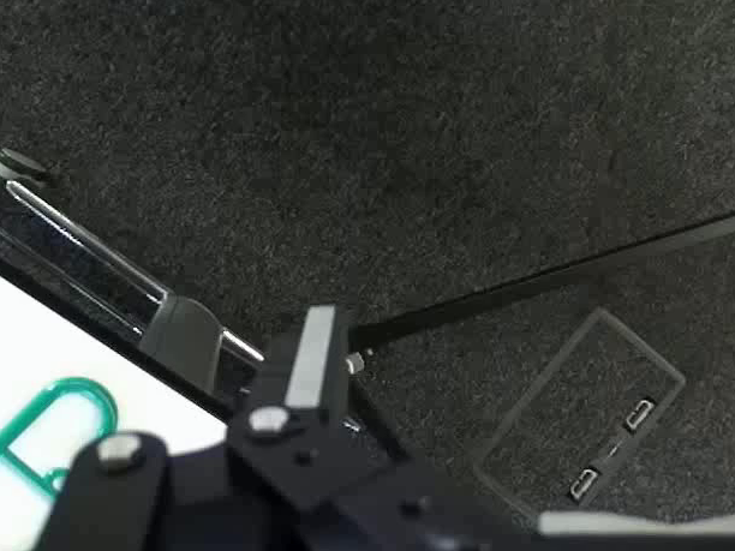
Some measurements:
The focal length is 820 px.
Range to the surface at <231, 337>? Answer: about 122.7 centimetres
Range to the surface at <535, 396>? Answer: about 134.4 centimetres
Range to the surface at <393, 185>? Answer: about 124.5 centimetres
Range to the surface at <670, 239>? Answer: about 117.1 centimetres
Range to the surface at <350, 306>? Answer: about 126.9 centimetres
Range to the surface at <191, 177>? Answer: about 120.7 centimetres
